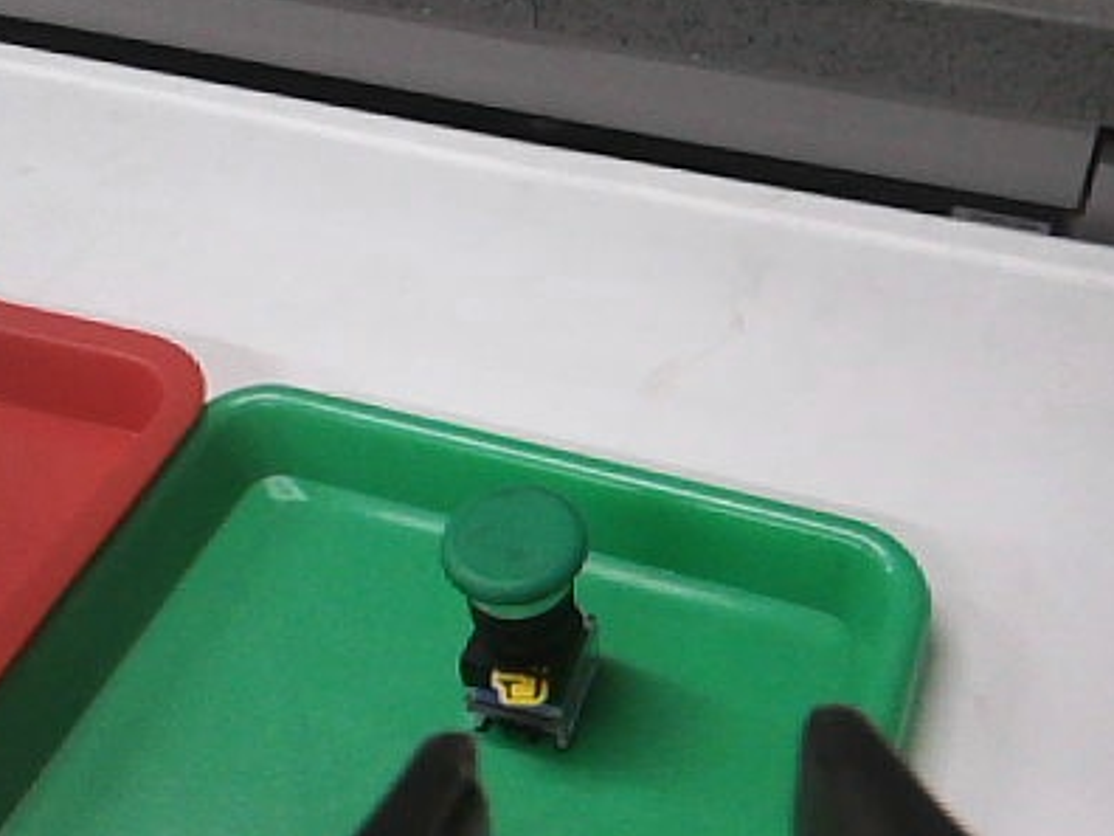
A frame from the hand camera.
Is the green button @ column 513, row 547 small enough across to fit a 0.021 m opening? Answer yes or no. no
